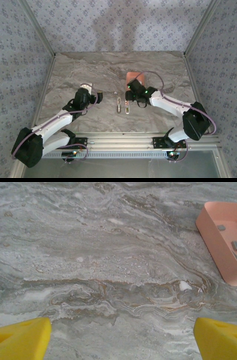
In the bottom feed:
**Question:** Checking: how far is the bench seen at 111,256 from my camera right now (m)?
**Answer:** The depth is 0.252 m.

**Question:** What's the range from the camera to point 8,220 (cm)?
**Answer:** Around 26.1 cm.

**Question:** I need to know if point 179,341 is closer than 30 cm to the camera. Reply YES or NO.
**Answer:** YES

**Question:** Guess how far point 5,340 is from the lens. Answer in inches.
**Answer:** Maybe 2.5 in.

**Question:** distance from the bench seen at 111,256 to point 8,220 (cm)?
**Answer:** That's roughly 20.0 cm.

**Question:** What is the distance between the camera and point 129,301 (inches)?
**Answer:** It's 8.5 in away.

